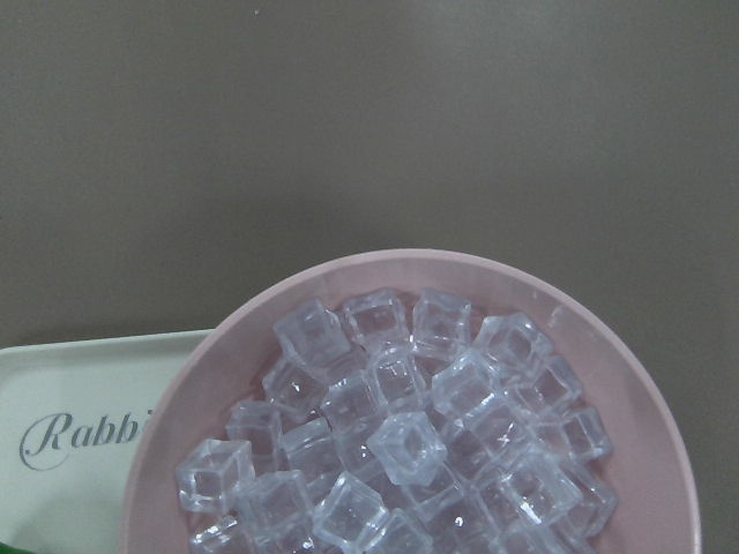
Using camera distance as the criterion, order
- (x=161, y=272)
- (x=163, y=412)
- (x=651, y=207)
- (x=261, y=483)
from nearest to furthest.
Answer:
(x=163, y=412)
(x=261, y=483)
(x=161, y=272)
(x=651, y=207)

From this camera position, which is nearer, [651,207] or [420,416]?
[420,416]

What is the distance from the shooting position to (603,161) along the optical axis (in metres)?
0.308

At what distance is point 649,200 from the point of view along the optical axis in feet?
1.010

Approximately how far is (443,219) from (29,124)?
23.2 cm

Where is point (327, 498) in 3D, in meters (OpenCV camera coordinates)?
(-0.018, 0.090, 0.223)

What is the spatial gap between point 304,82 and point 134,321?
6.31 inches

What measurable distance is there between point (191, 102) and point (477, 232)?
0.573 feet

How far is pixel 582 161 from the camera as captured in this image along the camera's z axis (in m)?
0.308

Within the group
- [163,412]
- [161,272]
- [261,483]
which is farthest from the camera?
[161,272]

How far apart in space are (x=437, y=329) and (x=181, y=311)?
139 millimetres

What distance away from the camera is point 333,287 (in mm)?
212

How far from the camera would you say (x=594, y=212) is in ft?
1.000

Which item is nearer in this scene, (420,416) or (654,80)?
(420,416)

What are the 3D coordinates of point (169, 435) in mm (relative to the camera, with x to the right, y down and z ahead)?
(-72, 56, 192)

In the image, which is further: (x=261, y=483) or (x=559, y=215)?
(x=559, y=215)

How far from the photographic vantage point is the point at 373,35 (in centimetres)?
30.8

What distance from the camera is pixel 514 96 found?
309 millimetres

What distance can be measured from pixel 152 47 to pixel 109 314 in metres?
0.150

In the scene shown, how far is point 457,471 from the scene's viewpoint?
0.756 feet

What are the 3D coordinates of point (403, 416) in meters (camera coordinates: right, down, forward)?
(0.014, 0.058, 0.227)

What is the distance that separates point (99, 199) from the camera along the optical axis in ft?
0.948

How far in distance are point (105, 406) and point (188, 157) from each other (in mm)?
139
